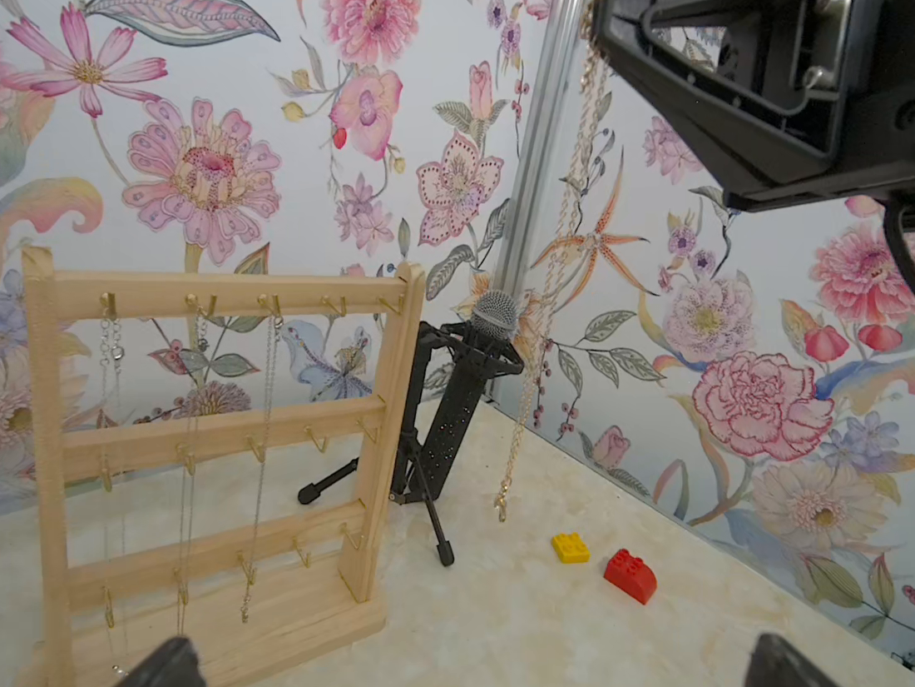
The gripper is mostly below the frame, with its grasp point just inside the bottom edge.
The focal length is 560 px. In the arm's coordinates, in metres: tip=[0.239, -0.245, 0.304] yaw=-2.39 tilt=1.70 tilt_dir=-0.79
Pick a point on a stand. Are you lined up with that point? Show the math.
Stand: at (315, 606)
Spot straight below the gripper: below the image
Error right in the image ≈ -0.077 m
Error up in the image ≈ 0.301 m
Image right, in the arm's axes = (cos(yaw), sin(yaw)) = (cos(-2.39), sin(-2.39)) = (-0.731, -0.683)
Image up, in the arm's axes = (-sin(yaw), cos(yaw)) = (0.683, -0.731)
Move = error right × image right + error up × image up = -0.077 × (-0.731, -0.683) + 0.301 × (0.683, -0.731) = (0.262, -0.167) m
Target = tip + move = (0.239, -0.245) + (0.262, -0.167) = (0.501, -0.412) m
Length of the move = √(0.262² + (-0.167)²) = 0.311 m
Lined up (within 0.02 m)? 0.311 ≥ 0.02, so no
